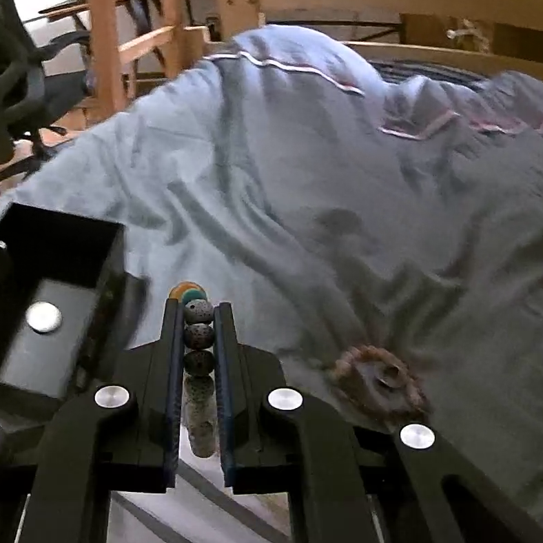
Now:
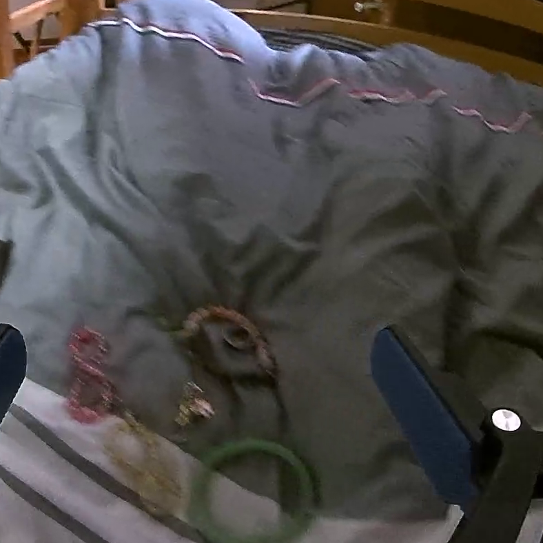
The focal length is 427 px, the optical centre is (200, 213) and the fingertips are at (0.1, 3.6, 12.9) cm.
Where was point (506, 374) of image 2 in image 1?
out of view
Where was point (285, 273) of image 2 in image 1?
[434, 310]
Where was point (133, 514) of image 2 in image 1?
out of view
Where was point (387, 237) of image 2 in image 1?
[529, 271]
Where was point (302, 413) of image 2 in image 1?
[453, 448]
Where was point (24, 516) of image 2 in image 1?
out of view
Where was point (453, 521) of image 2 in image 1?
out of view
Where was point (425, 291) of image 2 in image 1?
out of view
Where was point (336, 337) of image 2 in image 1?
[488, 373]
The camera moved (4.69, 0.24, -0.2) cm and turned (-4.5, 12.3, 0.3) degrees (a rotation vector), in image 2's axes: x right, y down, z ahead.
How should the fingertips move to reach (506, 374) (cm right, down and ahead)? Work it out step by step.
Same point in image 1: out of view, so can't triangulate
Depth by eye ≈ 22.1 cm
Right of the camera ≈ 21.0 cm
Down from the camera ≈ 11.0 cm
Offset = (right, down, depth) - fingertips = (21.0, 11.0, 22.1) - (0.1, 3.6, 12.9) = (20.9, 7.4, 9.2) cm
Between the fingers? no
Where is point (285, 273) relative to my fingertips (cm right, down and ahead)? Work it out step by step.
Same point in image 1: (434, 310)
Lens distortion: too large to triangulate
Depth by eye ≈ 32.0 cm
Right of the camera ≈ 6.5 cm
Down from the camera ≈ 4.6 cm
Offset = (right, down, depth) - fingertips = (6.5, 4.6, 32.0) - (0.1, 3.6, 12.9) = (6.4, 1.0, 19.1) cm
Between the fingers? no
